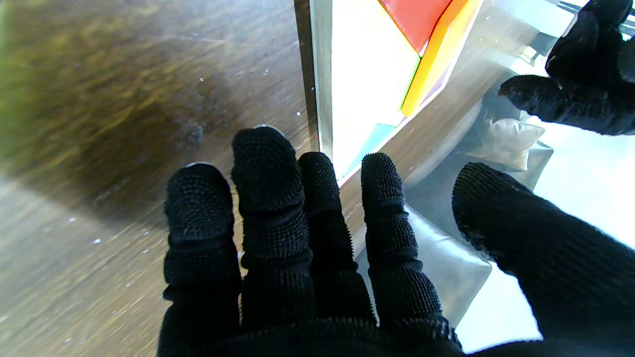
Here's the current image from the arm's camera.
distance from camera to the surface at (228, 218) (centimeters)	7.8
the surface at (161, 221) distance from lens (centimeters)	10.5
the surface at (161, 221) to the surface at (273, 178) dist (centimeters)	6.5
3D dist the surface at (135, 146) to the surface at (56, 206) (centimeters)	2.5
